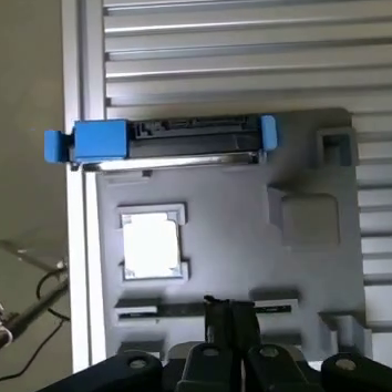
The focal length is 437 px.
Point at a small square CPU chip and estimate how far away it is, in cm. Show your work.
Location: (149, 247)
Edge pixels: (150, 213), (153, 278)
Size in pixels = √((153 − 150)² + (278 − 213)²) = 65 px
Real size ≈ 5.2 cm
Depth = focal length × real size / size in pixels = 437 × 5.2 / 65 = 35.0 cm
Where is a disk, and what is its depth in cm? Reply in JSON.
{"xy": [168, 139], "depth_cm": 21.8}
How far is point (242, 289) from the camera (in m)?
0.360
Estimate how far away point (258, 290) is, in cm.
35.9
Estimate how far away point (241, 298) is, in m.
0.359
